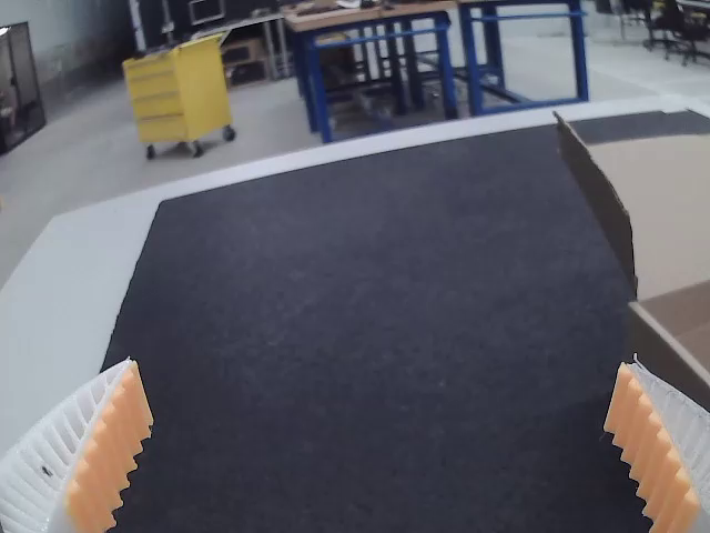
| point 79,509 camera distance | 0.089m |
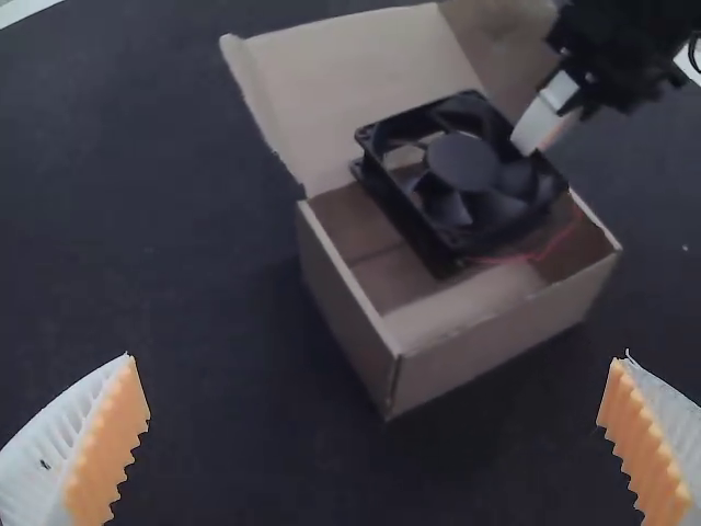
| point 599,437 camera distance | 0.387m |
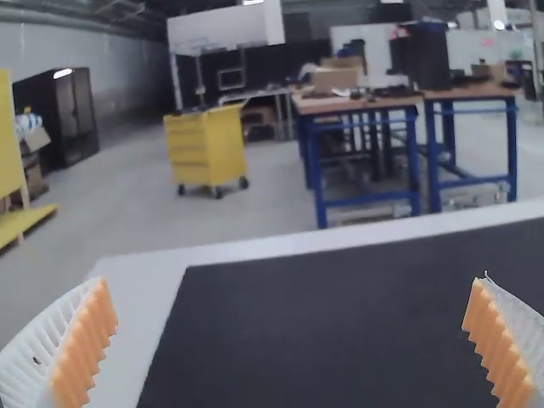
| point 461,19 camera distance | 7.562m |
